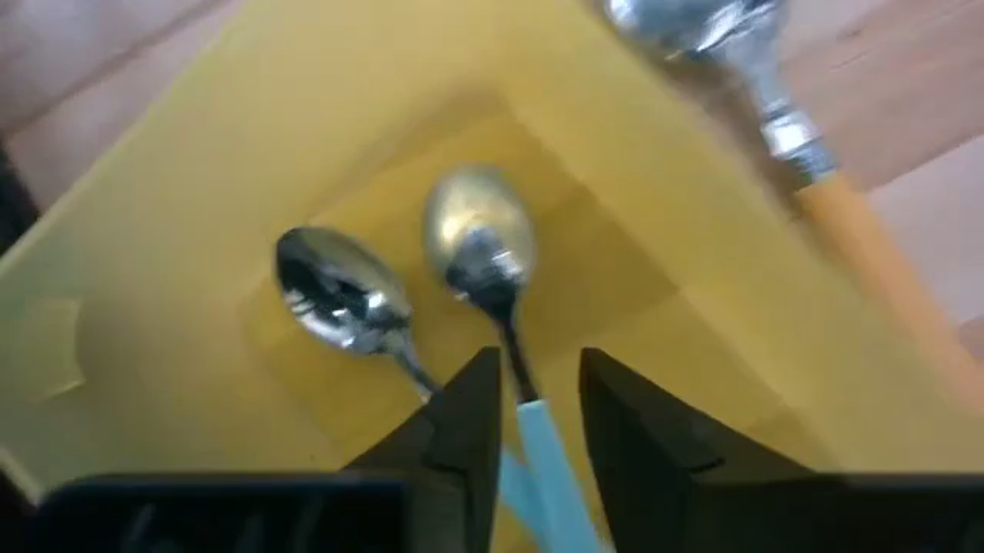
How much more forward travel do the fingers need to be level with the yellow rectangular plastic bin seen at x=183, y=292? 4.4 cm
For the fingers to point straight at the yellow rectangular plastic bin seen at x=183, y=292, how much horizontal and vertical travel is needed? 10.6 cm left and 0.0 cm up
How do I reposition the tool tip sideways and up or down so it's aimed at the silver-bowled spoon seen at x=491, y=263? 1.2 cm left and 1.6 cm up
